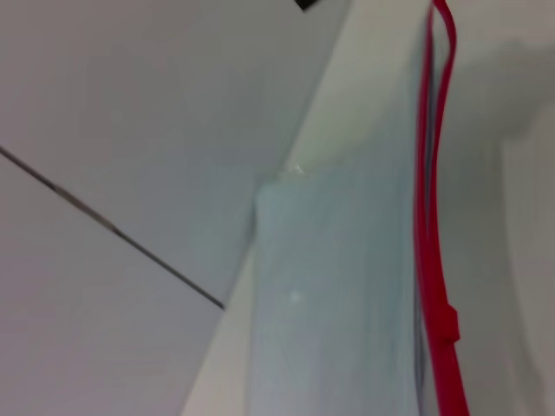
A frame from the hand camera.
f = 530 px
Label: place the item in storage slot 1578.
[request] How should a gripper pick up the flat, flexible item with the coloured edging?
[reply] Pinch its edge gently and lift slowly
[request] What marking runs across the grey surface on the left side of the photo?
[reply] A thin, dark diagonal line
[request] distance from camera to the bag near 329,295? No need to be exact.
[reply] 36 cm
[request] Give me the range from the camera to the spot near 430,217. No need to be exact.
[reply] 34 cm
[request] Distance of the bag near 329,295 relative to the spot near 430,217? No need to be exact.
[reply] 8 cm
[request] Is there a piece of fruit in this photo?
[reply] No, there is no fruit in view.
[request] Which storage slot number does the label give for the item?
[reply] Slot 1578
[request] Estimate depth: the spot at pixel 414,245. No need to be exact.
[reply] 33 cm
